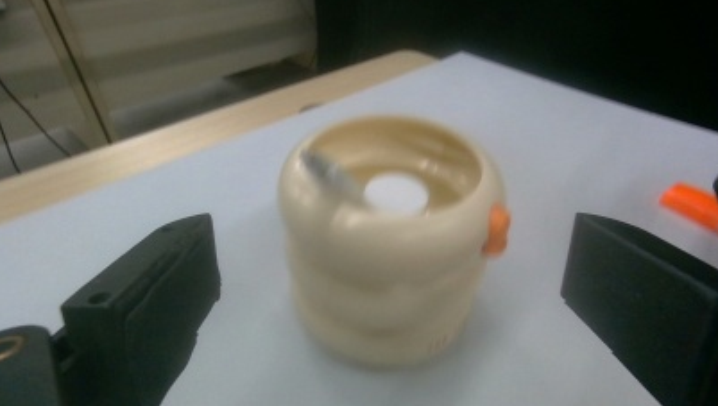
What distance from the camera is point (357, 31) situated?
1.282 m

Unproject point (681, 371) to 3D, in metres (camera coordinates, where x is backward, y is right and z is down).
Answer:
(-0.067, 0.055, 0.029)

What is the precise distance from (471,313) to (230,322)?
0.454 ft

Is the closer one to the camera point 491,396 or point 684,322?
point 684,322

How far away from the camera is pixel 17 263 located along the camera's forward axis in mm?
241

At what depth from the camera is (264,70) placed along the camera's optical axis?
81.38 inches

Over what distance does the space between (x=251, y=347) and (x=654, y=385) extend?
0.587ft

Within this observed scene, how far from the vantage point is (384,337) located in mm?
181

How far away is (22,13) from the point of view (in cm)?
101.1

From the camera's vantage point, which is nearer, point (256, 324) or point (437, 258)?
point (437, 258)

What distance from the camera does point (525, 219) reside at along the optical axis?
0.956 feet

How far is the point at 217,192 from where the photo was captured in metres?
0.303

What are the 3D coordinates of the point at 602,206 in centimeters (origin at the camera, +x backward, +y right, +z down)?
(-30.5, 19.0, 0.3)

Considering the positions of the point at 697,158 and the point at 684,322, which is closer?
the point at 684,322

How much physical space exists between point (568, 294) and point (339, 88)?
1.488ft

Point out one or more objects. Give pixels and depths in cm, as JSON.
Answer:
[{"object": "cream ribbed pot", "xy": [389, 240], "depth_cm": 14.3}]

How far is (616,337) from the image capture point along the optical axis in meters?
0.081

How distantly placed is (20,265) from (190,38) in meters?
1.327
